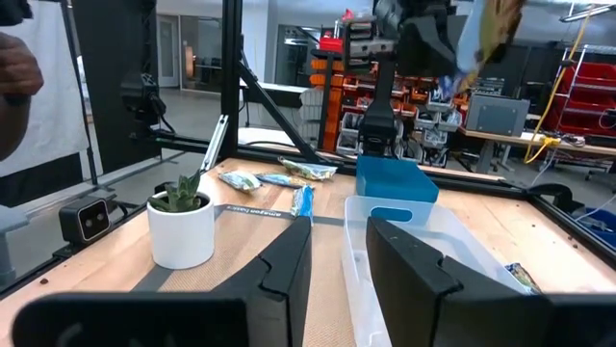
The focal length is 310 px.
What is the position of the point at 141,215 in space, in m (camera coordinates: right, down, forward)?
(-0.257, 0.060, 0.479)

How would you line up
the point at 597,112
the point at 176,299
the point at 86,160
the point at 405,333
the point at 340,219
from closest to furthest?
the point at 176,299 < the point at 405,333 < the point at 340,219 < the point at 86,160 < the point at 597,112

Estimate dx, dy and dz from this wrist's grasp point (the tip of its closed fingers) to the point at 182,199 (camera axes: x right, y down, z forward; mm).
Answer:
(-158, 8, 255)

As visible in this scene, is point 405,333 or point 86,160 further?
point 86,160

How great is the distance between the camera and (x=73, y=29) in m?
2.19

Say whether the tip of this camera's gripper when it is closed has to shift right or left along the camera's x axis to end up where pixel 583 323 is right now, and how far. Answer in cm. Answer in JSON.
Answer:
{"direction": "right", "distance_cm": 2.1}

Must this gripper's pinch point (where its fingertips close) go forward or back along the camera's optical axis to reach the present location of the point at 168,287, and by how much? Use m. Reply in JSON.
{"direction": "forward", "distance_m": 0.228}

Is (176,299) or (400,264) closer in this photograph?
(176,299)

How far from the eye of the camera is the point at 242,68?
73.0cm

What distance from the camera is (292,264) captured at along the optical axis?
0.07 meters

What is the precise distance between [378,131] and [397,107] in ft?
5.87

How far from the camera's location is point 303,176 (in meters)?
0.71

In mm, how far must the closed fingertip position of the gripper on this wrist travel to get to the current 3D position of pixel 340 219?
431

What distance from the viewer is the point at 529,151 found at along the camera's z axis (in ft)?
7.28

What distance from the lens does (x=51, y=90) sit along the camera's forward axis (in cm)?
207.8

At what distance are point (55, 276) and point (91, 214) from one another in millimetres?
82

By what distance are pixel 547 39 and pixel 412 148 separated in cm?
348.2

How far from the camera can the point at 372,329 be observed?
0.29m

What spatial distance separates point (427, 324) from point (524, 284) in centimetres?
39.0

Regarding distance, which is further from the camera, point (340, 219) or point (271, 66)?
point (271, 66)

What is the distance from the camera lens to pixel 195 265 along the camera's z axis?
37.7 cm

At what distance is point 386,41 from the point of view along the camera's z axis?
1.059ft

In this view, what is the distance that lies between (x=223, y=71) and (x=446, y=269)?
74.8 cm

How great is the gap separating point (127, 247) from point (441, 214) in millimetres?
413

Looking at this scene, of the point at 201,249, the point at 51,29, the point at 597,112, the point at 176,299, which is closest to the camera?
the point at 176,299

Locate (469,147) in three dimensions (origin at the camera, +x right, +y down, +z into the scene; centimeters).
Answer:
(134.3, -23.8, 259.7)

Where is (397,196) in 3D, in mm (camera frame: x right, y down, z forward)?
(150, 33, 530)
